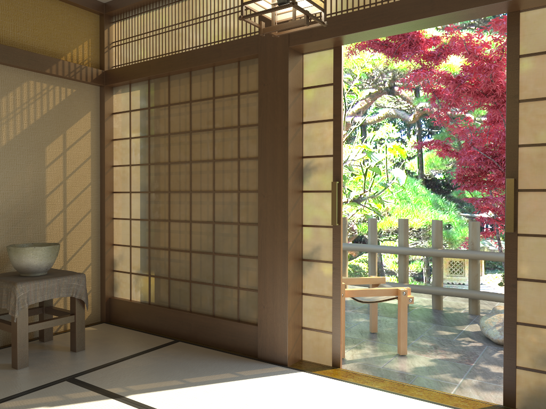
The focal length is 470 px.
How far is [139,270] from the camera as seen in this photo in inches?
170

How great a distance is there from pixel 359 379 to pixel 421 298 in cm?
372

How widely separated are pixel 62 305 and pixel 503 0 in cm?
402

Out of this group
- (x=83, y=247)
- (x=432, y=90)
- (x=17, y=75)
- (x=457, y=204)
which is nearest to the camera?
(x=17, y=75)

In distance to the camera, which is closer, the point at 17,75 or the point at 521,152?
the point at 521,152

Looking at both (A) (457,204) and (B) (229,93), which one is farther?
(A) (457,204)

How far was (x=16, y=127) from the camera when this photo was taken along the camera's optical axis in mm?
3831

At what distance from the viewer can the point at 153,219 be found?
13.8ft

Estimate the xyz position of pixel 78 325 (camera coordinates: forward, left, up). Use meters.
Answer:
(3.58, 1.48, -0.92)

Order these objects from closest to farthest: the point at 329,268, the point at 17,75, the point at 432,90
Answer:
the point at 329,268, the point at 17,75, the point at 432,90

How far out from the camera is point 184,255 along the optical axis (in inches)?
157

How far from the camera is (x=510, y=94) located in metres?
2.67

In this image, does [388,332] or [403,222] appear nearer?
[388,332]

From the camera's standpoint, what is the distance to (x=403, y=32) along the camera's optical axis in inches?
118

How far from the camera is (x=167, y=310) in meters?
4.05

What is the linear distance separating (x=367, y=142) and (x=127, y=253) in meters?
5.89

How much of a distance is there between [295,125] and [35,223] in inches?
92.6

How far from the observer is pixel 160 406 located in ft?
8.74

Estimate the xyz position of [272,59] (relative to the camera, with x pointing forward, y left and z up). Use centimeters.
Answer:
(335, 1, 103)

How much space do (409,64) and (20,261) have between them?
763 cm

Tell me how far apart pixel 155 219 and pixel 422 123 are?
20.4 feet

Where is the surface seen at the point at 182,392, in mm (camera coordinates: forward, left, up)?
(2844, 543, -1133)

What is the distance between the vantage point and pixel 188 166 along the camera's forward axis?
3952 millimetres
